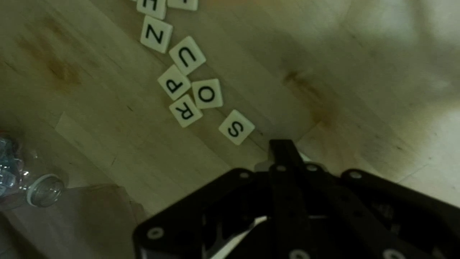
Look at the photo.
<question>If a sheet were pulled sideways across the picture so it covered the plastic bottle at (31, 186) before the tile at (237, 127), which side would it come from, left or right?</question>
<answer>Left.</answer>
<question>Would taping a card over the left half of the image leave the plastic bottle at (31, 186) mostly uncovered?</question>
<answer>No.</answer>
